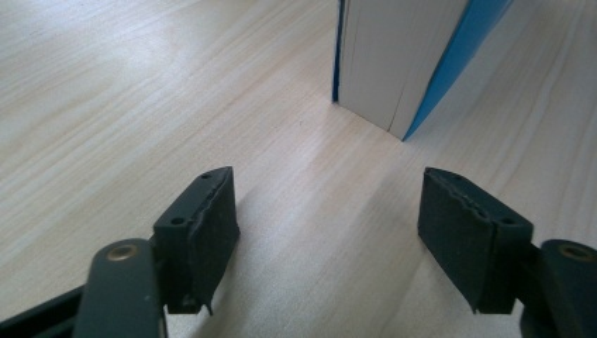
How much farther the spot at pixel column 247, row 20 is than the spot at pixel column 558, row 162 from the camera: 41 mm.
Going straight from the spot at pixel column 517, row 279 to the spot at pixel column 118, row 134 covers 145 mm.
The spot at pixel column 552, row 135 has a depth from the camera of 139 mm.
